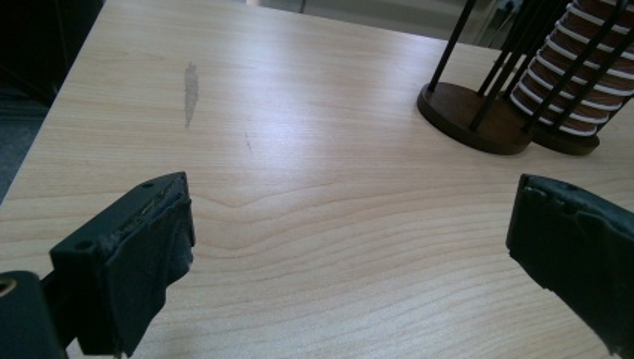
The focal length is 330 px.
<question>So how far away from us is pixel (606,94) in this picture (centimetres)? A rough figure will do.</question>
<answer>28 cm.</answer>
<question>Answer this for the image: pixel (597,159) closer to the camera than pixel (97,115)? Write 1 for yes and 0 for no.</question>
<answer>0</answer>
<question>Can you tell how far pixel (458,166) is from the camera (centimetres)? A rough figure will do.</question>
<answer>24 cm.</answer>
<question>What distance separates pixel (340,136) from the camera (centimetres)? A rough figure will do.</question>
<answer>23 cm.</answer>
